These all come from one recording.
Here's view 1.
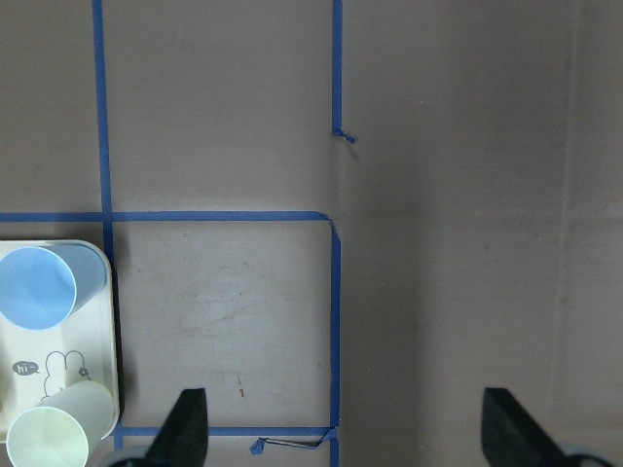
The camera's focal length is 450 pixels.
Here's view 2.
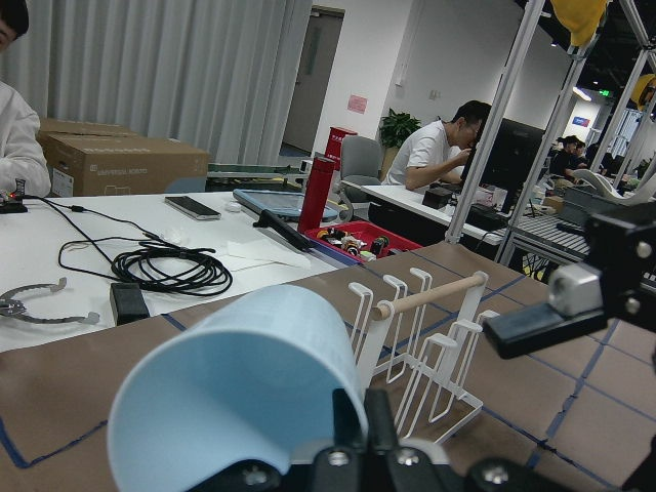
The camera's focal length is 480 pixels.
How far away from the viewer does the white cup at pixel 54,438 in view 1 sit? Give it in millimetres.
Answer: The white cup at pixel 54,438 in view 1 sits about 463 millimetres away.
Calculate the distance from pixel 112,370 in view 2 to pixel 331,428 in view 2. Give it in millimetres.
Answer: Just about 430 millimetres.
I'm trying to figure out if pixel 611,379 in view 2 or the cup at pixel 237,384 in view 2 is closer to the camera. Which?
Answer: Going with the cup at pixel 237,384 in view 2.
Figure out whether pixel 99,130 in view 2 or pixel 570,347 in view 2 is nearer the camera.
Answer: Pixel 570,347 in view 2, it seems.
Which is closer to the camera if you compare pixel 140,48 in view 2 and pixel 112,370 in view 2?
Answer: It's pixel 112,370 in view 2.
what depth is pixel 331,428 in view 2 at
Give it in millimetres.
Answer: Roughly 188 millimetres.
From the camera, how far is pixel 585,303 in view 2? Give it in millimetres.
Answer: I'd say 304 millimetres.
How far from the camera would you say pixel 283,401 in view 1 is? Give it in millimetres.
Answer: 493 millimetres or so.
